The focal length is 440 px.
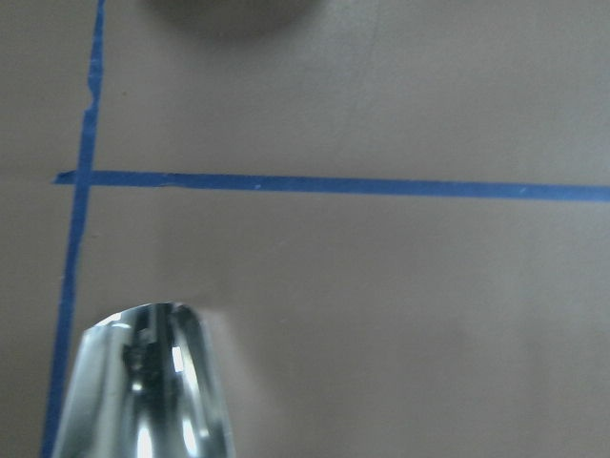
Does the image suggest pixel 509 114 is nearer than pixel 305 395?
No

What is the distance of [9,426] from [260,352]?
161 mm

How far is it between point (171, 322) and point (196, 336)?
1.8cm

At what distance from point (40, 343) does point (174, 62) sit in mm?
201

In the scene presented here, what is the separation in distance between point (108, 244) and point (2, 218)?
0.07m

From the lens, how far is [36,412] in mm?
271

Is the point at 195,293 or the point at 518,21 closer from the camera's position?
the point at 195,293

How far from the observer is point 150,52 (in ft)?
0.98

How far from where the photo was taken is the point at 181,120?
29.2cm

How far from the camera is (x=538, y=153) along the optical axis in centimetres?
28.7

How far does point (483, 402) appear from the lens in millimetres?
269

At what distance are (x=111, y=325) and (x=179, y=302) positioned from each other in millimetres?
44

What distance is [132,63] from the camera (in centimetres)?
29.7

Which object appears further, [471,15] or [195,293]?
[471,15]

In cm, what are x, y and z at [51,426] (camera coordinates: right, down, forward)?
(-15.6, 12.2, 27.0)

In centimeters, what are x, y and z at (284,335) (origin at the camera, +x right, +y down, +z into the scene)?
(-1.4, 6.7, 27.5)

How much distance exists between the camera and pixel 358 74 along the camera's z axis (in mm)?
294

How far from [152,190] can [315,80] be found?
0.13 metres

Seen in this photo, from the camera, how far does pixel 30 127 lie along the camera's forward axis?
29.2 cm

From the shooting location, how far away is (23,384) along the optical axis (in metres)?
0.27

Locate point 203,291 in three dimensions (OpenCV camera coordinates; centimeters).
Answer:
(-6.5, 4.0, 27.9)
